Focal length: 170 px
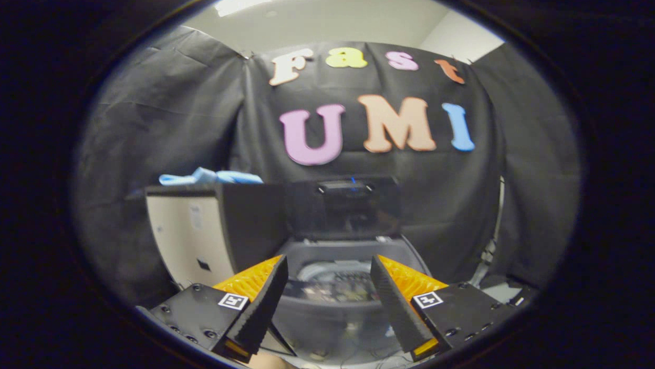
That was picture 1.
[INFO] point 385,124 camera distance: 67 cm
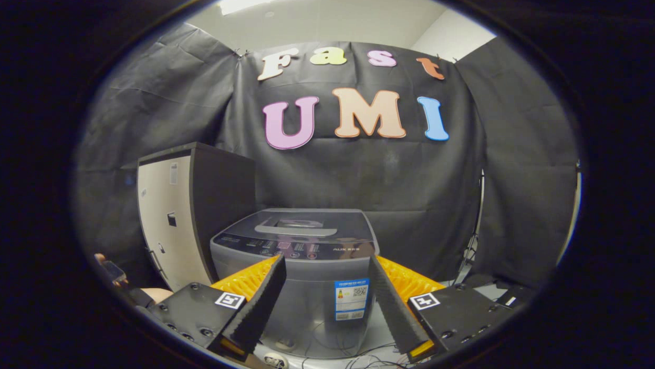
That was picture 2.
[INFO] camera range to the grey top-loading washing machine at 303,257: 28 cm
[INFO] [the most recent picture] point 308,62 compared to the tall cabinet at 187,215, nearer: the tall cabinet at 187,215
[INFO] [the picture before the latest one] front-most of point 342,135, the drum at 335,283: the drum at 335,283
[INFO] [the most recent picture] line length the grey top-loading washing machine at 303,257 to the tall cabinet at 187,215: 29 cm
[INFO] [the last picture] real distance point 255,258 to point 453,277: 118 cm
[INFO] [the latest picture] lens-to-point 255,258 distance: 27 cm
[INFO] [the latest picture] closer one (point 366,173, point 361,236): point 361,236
